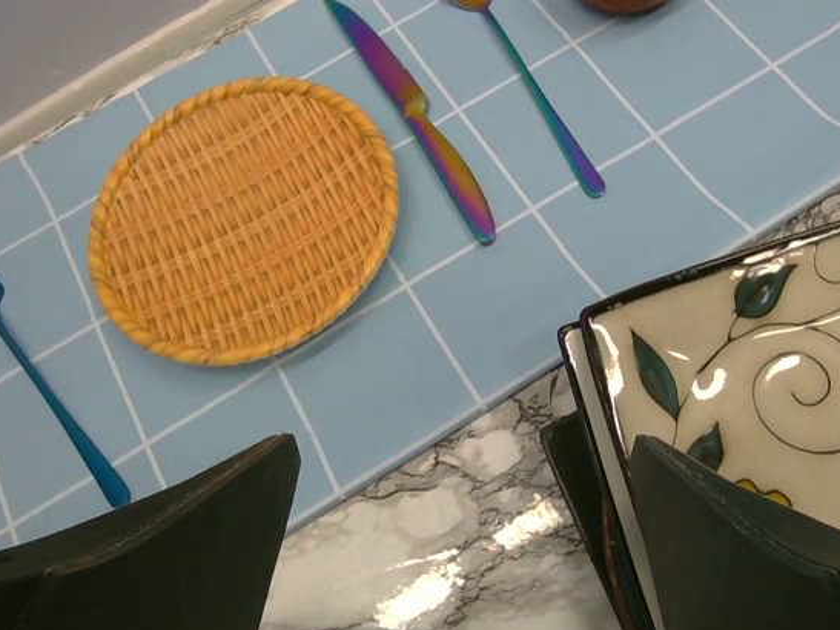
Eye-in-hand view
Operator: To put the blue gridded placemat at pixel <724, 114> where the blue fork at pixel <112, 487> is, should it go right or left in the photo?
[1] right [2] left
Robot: [2]
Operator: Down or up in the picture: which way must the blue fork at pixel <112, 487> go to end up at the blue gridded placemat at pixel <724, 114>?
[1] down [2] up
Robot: [2]
